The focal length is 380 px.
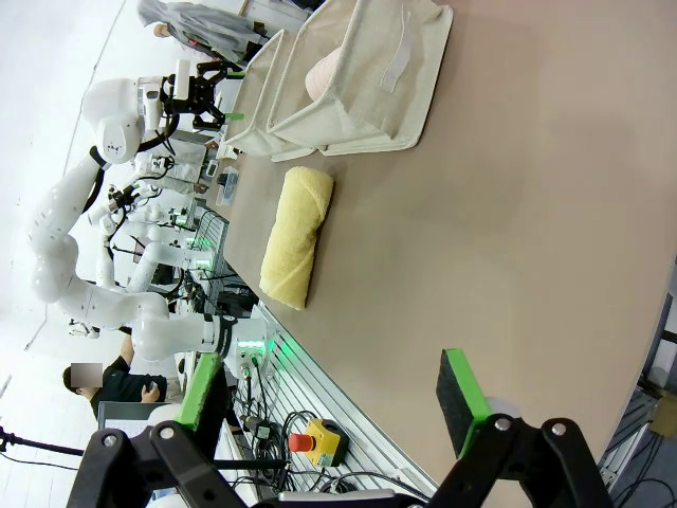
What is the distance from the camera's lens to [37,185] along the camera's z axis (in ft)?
11.601

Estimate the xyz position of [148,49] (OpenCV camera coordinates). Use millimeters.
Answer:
(-2534, -2817, 4085)

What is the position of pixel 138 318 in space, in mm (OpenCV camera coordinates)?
(-549, 152, 937)

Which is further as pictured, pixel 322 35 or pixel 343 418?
pixel 343 418

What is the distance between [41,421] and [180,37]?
3.916 m

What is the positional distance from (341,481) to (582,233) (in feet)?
2.071

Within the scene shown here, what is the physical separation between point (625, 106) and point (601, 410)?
0.229 metres

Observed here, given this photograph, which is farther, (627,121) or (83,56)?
(83,56)

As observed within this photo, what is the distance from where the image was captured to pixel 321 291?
1.925 ft

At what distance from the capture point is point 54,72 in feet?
11.122

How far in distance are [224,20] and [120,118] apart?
2024 millimetres

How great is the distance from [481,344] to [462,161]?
0.614ft

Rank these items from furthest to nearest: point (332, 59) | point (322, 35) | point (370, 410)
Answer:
1. point (322, 35)
2. point (332, 59)
3. point (370, 410)

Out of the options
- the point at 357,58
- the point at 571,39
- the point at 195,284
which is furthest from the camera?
the point at 195,284

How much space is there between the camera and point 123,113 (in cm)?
63.0

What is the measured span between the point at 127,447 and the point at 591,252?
11.73 inches

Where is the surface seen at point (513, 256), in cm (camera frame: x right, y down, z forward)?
(14.9, -0.5, 30.6)

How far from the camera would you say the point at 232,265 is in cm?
108.1

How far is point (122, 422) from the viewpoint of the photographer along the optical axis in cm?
114.1

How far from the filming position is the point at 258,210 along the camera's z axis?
0.949 metres

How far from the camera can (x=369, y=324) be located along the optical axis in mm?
467

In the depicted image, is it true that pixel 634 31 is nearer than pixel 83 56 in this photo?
Yes

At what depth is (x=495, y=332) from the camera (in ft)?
1.012
